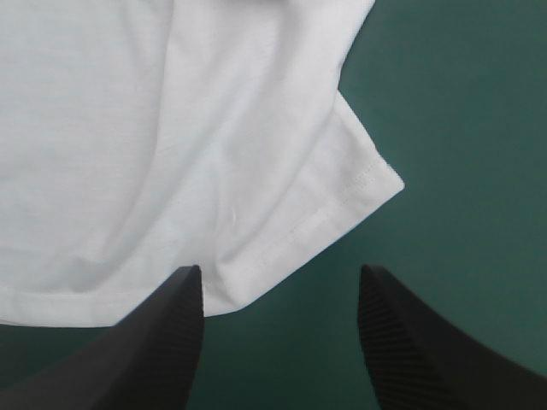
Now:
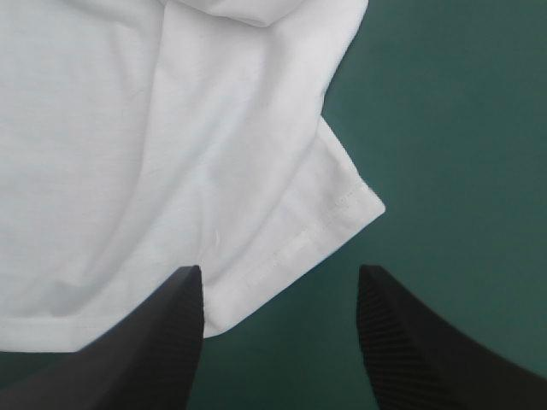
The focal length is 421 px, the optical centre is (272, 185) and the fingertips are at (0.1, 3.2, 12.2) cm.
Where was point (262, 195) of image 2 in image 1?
[278, 172]
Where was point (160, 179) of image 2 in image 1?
[175, 156]
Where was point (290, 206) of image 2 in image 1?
[307, 184]
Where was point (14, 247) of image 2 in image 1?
[33, 224]
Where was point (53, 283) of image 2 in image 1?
[72, 259]
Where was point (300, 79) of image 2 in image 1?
[315, 51]
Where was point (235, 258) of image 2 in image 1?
[252, 235]
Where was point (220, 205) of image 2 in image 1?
[236, 182]
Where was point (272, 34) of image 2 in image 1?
[286, 5]
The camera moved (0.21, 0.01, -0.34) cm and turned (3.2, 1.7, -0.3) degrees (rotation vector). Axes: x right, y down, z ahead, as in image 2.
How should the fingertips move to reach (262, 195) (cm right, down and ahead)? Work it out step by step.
In image 1: (278, 172)
Lens distortion: small
Corrected for the turn = (278, 172) rotated by (-3.2, -1.7, 0.3) degrees = (266, 196)
Parallax in x = 266 - 262 = 4 px, too small to triangulate
Depth: about 24.6 cm
Right of the camera = (x - centre x) * depth / focal length = (262 - 272) * 24.6 / 421 = -0.6 cm
Down from the camera = (y - centre y) * depth / focal length = (195 - 185) * 24.6 / 421 = 0.6 cm
Offset = (right, down, depth) - fingertips = (-0.6, 0.6, 24.6) - (0.1, 3.2, 12.2) = (-0.7, -2.6, 12.4) cm
Would the fingertips close on that exact spot? no
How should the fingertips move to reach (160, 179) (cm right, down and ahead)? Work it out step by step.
In image 1: (175, 156)
Lens distortion: small
Corrected for the turn = (175, 156) rotated by (-3.2, -1.7, 0.3) degrees = (162, 179)
Parallax in x = 162 - 160 = 2 px, too small to triangulate
Depth: about 26.0 cm
Right of the camera = (x - centre x) * depth / focal length = (160 - 272) * 26.0 / 421 = -6.9 cm
Down from the camera = (y - centre y) * depth / focal length = (179 - 185) * 26.0 / 421 = -0.4 cm
Offset = (right, down, depth) - fingertips = (-6.9, -0.4, 26.0) - (0.1, 3.2, 12.2) = (-7.0, -3.6, 13.8) cm
Would the fingertips close on that exact spot? no
